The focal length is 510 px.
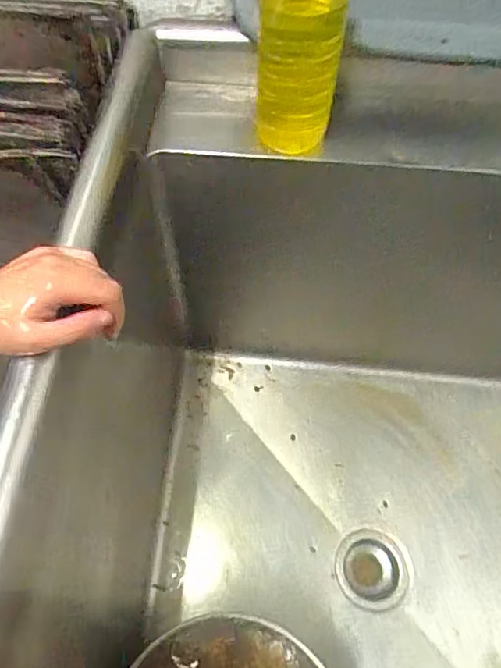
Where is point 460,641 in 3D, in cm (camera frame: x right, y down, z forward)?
(32.2, 47.1, 82.8)

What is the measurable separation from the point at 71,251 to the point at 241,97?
1.170ft

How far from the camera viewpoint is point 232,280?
2.678 ft

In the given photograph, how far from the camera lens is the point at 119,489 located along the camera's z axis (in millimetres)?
897

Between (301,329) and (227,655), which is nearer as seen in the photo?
(227,655)

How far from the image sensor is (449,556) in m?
0.890

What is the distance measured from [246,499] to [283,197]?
53.3cm

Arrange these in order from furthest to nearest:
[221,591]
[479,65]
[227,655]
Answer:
[221,591] > [227,655] > [479,65]

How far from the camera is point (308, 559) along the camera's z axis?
33.95 inches

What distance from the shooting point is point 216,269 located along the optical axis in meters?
0.798

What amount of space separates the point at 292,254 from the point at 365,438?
1.321ft

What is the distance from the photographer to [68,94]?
492 millimetres

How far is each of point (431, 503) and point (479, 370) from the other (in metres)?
0.258

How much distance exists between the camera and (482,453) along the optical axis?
0.958 m

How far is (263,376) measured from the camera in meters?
0.995

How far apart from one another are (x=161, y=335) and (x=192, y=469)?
246 millimetres

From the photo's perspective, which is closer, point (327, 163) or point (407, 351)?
point (327, 163)

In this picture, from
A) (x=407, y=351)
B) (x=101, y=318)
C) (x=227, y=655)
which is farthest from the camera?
(x=407, y=351)

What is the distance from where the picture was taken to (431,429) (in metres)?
0.972

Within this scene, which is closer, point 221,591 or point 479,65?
point 479,65

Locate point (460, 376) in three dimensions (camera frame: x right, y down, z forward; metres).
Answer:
(0.394, 0.079, 0.991)

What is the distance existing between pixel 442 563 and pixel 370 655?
190 millimetres

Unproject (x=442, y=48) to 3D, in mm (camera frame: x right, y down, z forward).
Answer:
(203, -302, 536)
